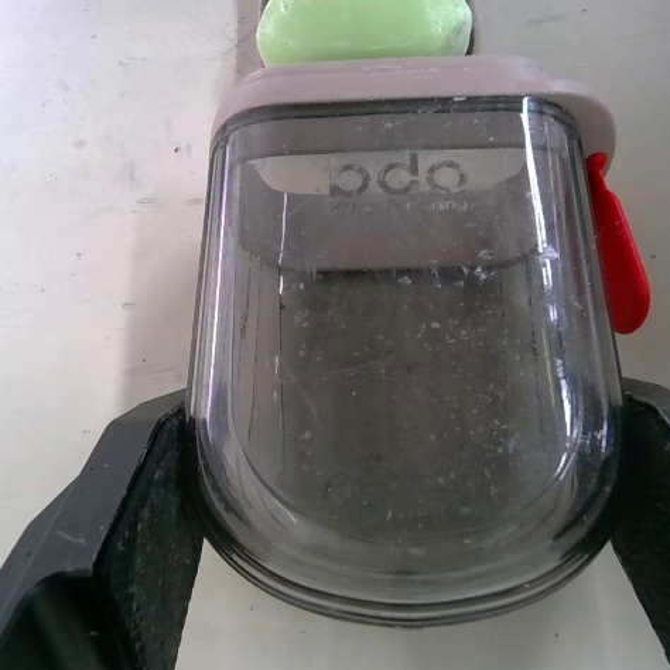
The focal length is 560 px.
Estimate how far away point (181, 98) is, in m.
0.148
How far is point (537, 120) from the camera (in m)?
0.092
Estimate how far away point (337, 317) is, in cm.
8.5
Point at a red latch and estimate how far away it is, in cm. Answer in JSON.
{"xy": [621, 265], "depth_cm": 9.8}
